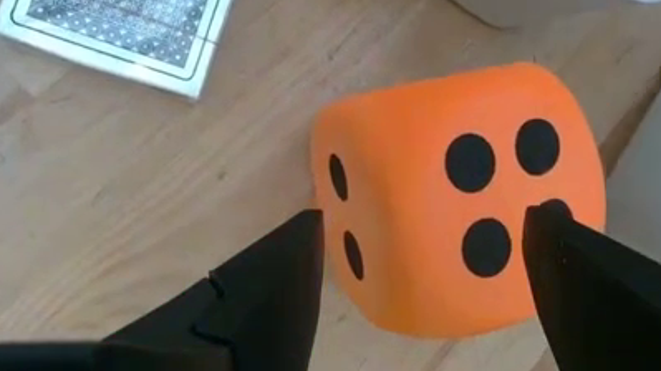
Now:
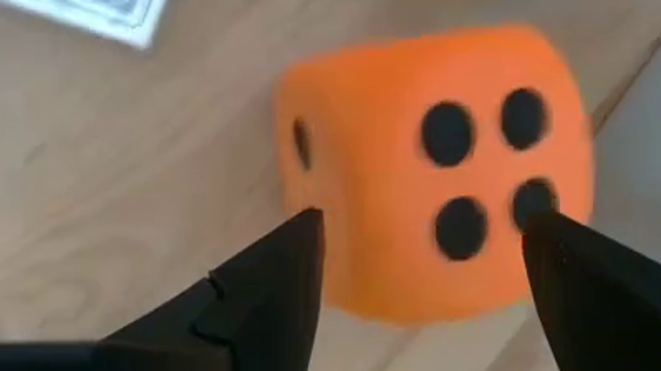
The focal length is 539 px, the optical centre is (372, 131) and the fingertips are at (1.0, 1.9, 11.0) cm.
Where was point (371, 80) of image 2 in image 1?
[399, 117]
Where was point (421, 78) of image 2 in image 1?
[443, 114]
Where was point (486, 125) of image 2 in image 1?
[503, 153]
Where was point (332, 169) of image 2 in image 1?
[365, 198]
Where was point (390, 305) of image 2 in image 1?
[424, 320]
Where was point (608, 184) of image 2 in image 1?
[631, 208]
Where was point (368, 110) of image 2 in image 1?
[398, 143]
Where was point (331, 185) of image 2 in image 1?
[365, 211]
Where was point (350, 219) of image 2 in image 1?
[383, 241]
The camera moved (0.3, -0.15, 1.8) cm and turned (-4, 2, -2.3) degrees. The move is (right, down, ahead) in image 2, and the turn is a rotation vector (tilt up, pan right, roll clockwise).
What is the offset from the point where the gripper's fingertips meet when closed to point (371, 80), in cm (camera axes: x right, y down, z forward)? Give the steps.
In image 1: (399, 117)
Lens distortion: small
With the camera's turn undone = (399, 117) rotated by (4, -2, 2.3) degrees = (382, 80)
Parallax in x = 382 − 371 = 11 px
Pixels from centre = 382 − 372 = 10 px
Depth = (focal length × move right − pixels from centre × move ahead) ÷ parallax = (539 × 0.3 − 10 × 1.8) ÷ 11 = (161.7 − 18) ÷ 11 = 143.7 ÷ 11 = 13.1 cm
Right of the camera = (x − centre x) × depth ÷ focal length = (371 − 372) × 13.1 ÷ 539 = 0.0 cm
Down from the camera = (y − centre y) × depth ÷ focal length = (80 − 131) × 13.1 ÷ 539 = -1.2 cm
Offset = (right, down, depth) − fingertips = (0.0, -1.2, 13.1) − (1.0, 1.9, 11.0) = (-1.0, -3.1, 2.1) cm
Between the fingers? no
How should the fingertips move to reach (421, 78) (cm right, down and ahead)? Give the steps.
In image 1: (443, 114)
Lens distortion: small
With the camera's turn undone = (443, 114) rotated by (4, -2, 2.3) degrees = (426, 79)
Parallax in x = 426 − 421 = 5 px, too small to triangulate
Depth ≈ 13.7 cm
Right of the camera = (x − centre x) × depth ÷ focal length = (421 − 372) × 13.7 ÷ 539 = 1.2 cm
Down from the camera = (y − centre y) × depth ÷ focal length = (78 − 131) × 13.7 ÷ 539 = -1.3 cm
Offset = (right, down, depth) − fingertips = (1.2, -1.3, 13.7) − (1.0, 1.9, 11.0) = (0.2, -3.2, 2.7) cm
Between the fingers? no
